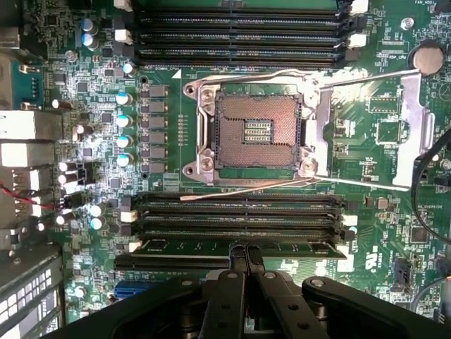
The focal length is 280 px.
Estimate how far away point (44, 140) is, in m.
0.184
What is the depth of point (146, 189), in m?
0.199
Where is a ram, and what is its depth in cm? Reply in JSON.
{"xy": [204, 247], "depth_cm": 19.5}
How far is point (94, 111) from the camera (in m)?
0.194
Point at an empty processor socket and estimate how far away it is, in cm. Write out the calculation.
Pixel: (256, 138)
Opposite edges: (216, 130), (299, 132)
Size in pixels = √((299 - 216)² + (132 - 130)²) = 83 px
True size ≈ 5.7 cm
Depth = focal length × true size / size in pixels = 280 × 5.7 / 83 = 19.2 cm
